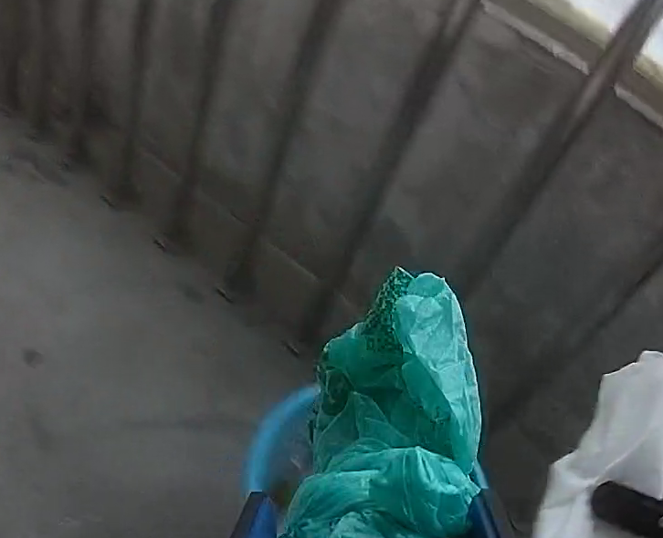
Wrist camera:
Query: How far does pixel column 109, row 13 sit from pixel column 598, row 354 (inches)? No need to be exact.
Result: They're about 38 in apart.
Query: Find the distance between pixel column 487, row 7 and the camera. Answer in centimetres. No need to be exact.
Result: Around 57 cm.
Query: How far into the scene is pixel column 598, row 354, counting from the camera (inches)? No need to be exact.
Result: I'd say 27 in.
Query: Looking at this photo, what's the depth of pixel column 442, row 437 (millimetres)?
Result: Estimated at 122 mm.
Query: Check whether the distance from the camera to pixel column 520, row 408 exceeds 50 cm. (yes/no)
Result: yes
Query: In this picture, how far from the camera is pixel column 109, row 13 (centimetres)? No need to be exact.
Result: Somewhere near 87 cm.
